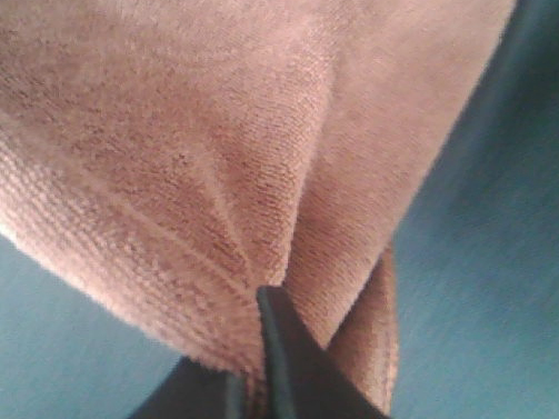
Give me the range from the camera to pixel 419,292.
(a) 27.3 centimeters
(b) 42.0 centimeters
a

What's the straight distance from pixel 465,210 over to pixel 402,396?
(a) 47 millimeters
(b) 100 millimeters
b

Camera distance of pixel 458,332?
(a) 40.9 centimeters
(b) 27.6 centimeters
b

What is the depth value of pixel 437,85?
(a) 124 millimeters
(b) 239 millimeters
b

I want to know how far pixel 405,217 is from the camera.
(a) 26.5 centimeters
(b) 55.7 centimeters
a

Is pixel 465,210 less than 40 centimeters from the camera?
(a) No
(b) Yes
b

